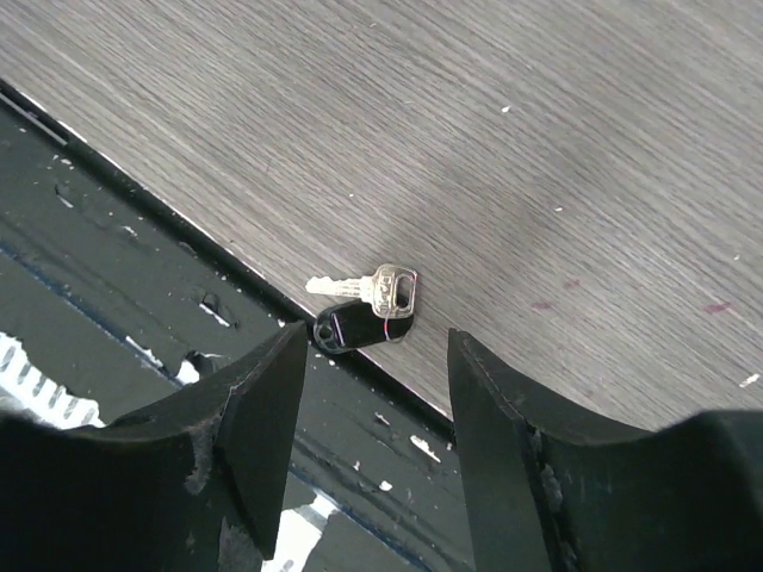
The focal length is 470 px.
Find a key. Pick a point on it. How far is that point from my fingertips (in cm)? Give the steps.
Where the fingertips would meet: pixel (374, 341), depth ≈ 14.9 cm
Key: pixel (388, 291), depth ≈ 21.6 cm
Forward = object depth − fingertip depth = 21.6 − 14.9 = 6.7 cm
Right of the fingertips ≈ 0.5 cm
Down from the fingertips ≈ -1.5 cm
Total distance = √(forward² + right² + down²) = √(6.7² + 0.5² + (-1.5)²) = 6.9 cm
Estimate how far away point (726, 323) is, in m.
0.198
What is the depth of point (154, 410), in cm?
8.2
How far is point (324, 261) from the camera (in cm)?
22.0
